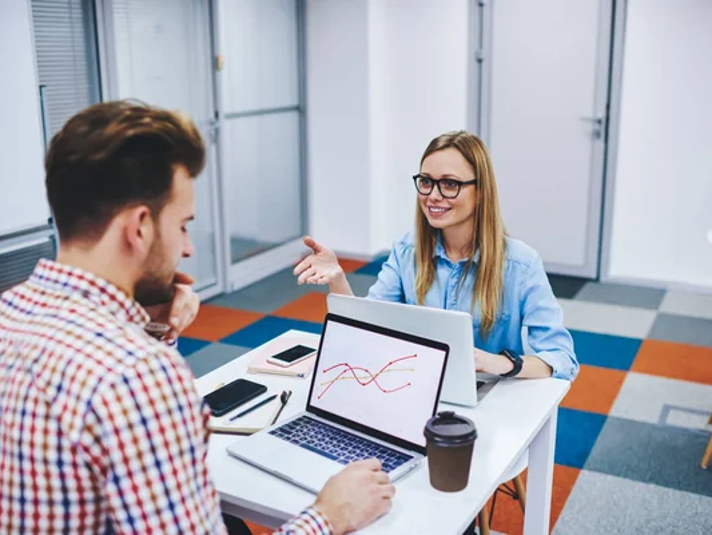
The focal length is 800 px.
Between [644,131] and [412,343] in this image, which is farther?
[644,131]

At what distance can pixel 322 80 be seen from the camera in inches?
228

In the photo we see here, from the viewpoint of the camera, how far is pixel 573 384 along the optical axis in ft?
12.3

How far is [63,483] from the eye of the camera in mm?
993

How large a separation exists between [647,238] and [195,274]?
9.64 ft

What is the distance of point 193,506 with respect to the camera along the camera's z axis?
3.41ft

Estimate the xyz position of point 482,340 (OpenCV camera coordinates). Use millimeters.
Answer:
(350, 201, 2192)

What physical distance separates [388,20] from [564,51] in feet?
4.21

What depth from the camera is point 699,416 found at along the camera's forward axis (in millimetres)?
3419

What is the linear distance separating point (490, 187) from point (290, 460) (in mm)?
1025

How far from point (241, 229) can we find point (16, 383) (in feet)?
14.4

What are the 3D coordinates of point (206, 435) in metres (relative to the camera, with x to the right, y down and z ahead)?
(-0.21, 0.23, 1.09)

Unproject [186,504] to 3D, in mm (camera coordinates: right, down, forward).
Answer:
(-220, 307, 1029)

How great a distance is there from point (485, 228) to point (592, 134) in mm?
3368

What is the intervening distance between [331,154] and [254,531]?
3.71 metres

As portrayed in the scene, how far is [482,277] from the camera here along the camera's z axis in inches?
85.0

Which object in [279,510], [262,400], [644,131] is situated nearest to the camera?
[279,510]

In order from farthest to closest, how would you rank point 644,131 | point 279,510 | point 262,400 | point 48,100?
point 644,131
point 48,100
point 262,400
point 279,510

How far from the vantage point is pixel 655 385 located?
374 centimetres

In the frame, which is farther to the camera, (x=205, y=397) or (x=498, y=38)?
(x=498, y=38)

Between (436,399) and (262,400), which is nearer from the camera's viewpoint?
(436,399)

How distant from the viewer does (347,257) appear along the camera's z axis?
19.8 ft

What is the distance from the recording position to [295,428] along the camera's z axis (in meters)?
1.68
